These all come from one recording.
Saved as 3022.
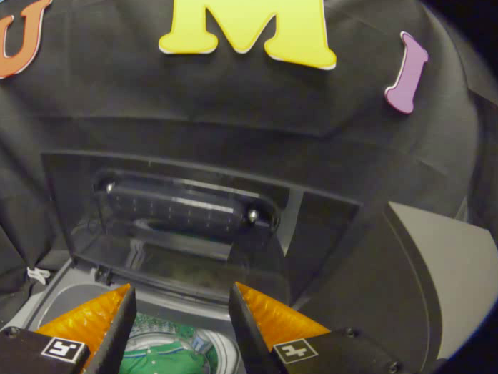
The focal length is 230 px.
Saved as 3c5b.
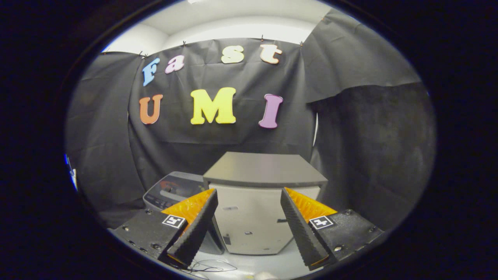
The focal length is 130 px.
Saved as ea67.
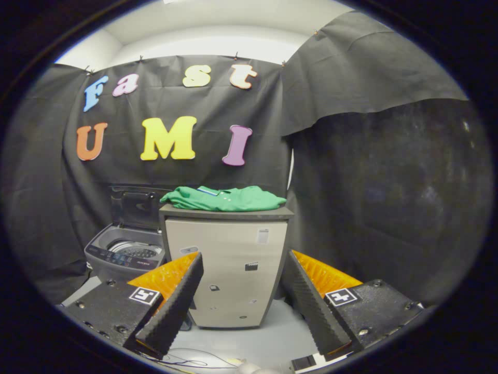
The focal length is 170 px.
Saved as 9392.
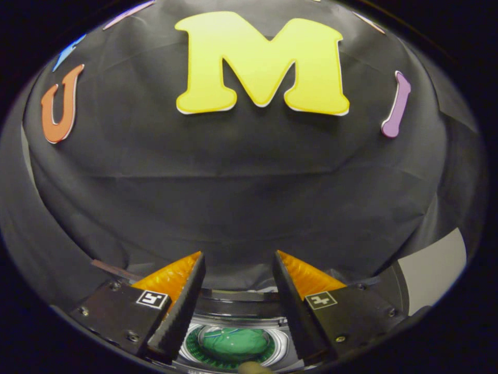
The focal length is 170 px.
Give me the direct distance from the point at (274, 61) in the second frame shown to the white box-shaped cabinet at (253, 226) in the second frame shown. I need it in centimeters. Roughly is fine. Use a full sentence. The point at (274, 61) in the second frame shown and the white box-shaped cabinet at (253, 226) in the second frame shown sit about 121 centimeters from each other.
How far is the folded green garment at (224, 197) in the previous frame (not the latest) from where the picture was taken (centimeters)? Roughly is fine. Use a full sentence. The folded green garment at (224, 197) in the previous frame (not the latest) appears at a camera distance of 54 centimeters.
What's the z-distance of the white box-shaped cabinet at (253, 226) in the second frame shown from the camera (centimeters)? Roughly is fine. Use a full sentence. Measured from the camera, the white box-shaped cabinet at (253, 226) in the second frame shown is 35 centimeters away.
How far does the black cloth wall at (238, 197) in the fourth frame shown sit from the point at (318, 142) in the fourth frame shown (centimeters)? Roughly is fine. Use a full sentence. The point at (318, 142) in the fourth frame shown and the black cloth wall at (238, 197) in the fourth frame shown are 25 centimeters apart.
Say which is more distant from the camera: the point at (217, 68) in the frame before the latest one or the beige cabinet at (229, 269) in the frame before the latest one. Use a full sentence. Given the point at (217, 68) in the frame before the latest one and the beige cabinet at (229, 269) in the frame before the latest one, the farther one from the lens is the point at (217, 68) in the frame before the latest one.
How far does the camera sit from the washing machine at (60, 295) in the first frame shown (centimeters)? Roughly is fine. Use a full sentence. Seen from the camera, the washing machine at (60, 295) in the first frame shown lies at a depth of 20 centimeters.
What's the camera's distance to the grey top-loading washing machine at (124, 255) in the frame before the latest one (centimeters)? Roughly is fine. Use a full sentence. The grey top-loading washing machine at (124, 255) in the frame before the latest one appears at a camera distance of 47 centimeters.
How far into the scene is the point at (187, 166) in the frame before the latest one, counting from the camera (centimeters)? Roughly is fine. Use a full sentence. The photo places the point at (187, 166) in the frame before the latest one at a depth of 99 centimeters.
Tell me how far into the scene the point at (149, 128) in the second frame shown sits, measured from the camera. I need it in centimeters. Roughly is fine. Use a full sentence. The point at (149, 128) in the second frame shown is at a depth of 89 centimeters.
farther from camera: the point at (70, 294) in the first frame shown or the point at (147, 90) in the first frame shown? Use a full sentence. Checking the point at (70, 294) in the first frame shown against the point at (147, 90) in the first frame shown, the farther from the camera turns out to be the point at (147, 90) in the first frame shown.
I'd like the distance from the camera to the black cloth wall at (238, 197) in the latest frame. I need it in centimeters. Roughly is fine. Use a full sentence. From the look of it, the black cloth wall at (238, 197) in the latest frame is 43 centimeters from the camera.
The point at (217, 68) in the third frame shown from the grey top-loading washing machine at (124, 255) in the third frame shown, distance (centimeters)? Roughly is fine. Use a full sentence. distance from the point at (217, 68) in the third frame shown to the grey top-loading washing machine at (124, 255) in the third frame shown is roughly 138 centimeters
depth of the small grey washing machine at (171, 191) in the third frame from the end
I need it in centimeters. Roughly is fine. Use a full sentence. The small grey washing machine at (171, 191) in the third frame from the end appears at a camera distance of 50 centimeters.
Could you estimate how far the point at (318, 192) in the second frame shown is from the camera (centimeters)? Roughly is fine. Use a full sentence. The photo places the point at (318, 192) in the second frame shown at a depth of 32 centimeters.
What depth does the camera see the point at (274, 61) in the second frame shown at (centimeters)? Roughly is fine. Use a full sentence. The point at (274, 61) in the second frame shown sits 81 centimeters from the camera.
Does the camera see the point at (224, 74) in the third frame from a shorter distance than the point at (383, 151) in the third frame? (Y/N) N.
